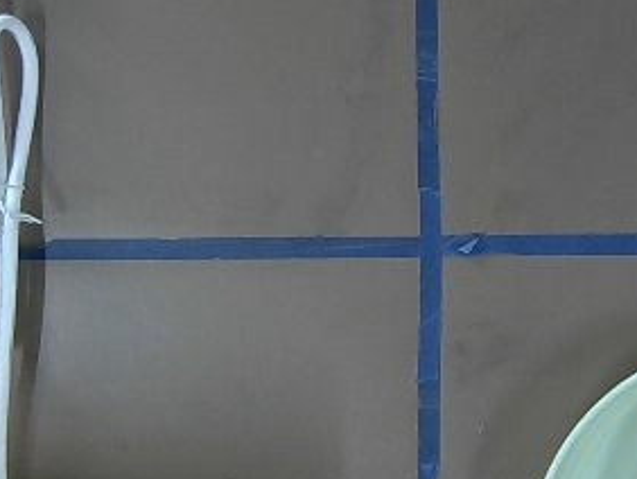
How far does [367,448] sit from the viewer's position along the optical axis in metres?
0.49

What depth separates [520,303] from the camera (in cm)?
47.7

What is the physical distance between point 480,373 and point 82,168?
205 millimetres

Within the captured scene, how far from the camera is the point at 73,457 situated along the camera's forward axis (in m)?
0.50

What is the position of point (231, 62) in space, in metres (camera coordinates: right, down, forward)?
(-0.039, -0.081, 0.474)

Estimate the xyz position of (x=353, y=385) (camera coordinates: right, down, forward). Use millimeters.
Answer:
(16, 67, 487)

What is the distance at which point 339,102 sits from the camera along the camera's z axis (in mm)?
473

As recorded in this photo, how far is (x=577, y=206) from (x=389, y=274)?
0.09 metres

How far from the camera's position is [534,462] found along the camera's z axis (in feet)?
1.59

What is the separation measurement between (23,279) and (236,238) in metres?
0.10

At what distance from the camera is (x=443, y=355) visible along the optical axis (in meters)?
0.48

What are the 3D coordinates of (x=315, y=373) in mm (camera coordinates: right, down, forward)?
(-1, 62, 488)

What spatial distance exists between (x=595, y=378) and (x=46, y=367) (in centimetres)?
25.3

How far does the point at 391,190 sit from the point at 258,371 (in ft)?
0.34

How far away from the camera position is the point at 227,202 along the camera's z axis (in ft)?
1.58

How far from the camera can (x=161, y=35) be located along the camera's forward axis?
0.47 meters

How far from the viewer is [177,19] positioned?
0.47 metres

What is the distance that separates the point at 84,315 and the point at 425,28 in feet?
0.67
